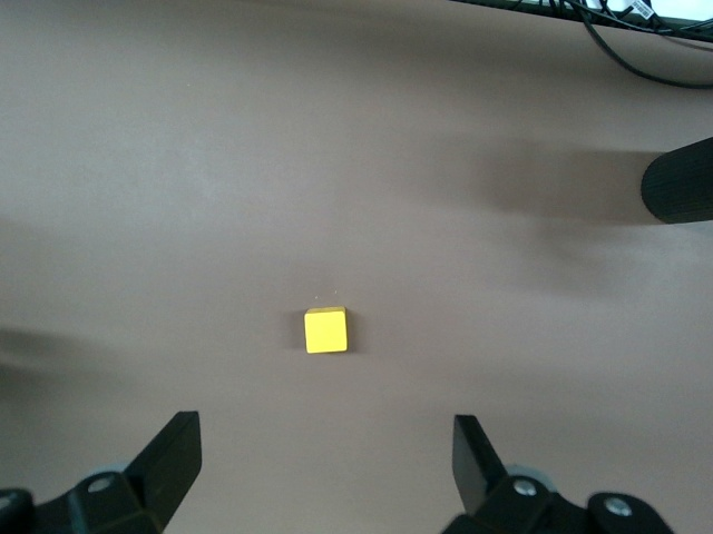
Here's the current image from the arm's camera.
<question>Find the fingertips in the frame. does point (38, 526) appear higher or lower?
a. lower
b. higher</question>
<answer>a</answer>
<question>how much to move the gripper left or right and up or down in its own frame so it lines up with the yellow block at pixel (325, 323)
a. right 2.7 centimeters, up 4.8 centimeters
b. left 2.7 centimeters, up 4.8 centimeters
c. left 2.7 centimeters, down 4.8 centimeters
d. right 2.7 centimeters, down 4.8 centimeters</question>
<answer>c</answer>
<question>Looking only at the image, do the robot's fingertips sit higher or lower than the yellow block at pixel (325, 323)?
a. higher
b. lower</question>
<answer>b</answer>
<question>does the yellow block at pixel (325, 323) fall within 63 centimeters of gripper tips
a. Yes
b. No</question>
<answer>a</answer>
